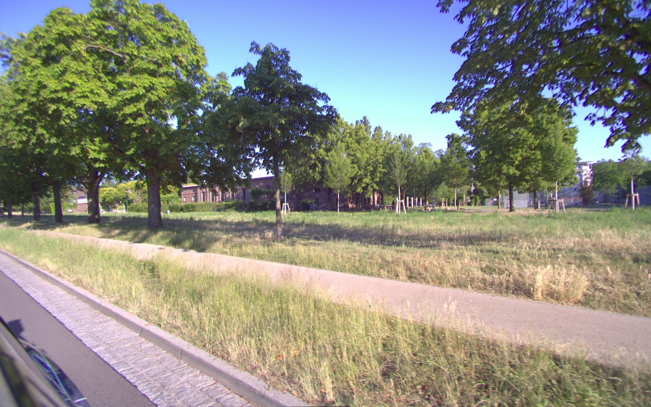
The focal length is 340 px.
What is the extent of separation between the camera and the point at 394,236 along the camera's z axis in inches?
408

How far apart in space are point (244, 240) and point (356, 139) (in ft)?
103

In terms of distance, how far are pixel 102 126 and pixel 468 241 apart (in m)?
23.6

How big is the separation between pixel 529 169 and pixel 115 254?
28.8 meters

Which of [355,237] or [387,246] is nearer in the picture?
[387,246]

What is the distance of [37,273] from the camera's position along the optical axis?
297 inches

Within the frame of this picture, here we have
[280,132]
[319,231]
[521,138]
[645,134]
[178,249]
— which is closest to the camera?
[645,134]

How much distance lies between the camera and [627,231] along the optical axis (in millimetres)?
8681

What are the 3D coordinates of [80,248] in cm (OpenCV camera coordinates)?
(-605, 113, 853)

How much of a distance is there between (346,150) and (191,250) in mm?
30299

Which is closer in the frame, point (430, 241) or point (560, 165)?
point (430, 241)

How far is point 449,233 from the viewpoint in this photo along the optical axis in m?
10.7

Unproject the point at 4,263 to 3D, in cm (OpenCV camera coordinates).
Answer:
(-860, 161, 921)

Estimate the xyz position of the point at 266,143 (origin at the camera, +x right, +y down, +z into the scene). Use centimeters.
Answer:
(-182, -192, 1138)

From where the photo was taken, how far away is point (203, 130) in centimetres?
1517

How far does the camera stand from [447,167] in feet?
128

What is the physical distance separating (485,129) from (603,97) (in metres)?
22.8

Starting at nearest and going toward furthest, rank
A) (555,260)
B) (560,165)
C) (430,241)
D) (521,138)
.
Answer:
(555,260) < (430,241) < (560,165) < (521,138)

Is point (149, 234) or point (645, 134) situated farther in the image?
point (149, 234)

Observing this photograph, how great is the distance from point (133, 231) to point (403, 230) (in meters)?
11.8

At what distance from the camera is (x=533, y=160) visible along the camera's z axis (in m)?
26.0

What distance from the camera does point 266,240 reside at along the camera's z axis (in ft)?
32.6

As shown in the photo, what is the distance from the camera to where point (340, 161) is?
109 feet
